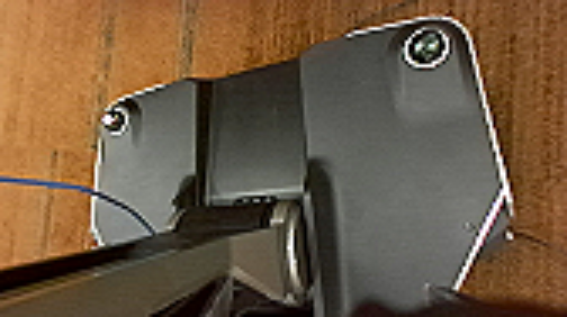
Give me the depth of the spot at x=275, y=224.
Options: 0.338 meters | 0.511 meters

0.338 meters

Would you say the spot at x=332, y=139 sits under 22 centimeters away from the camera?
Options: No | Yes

No

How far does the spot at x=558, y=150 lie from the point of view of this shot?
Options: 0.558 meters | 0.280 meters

0.558 meters

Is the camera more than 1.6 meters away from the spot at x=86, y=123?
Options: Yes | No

No

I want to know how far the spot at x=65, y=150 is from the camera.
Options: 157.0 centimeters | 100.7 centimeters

100.7 centimeters

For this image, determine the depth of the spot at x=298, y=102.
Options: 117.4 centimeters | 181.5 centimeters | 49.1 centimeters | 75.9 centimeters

49.1 centimeters

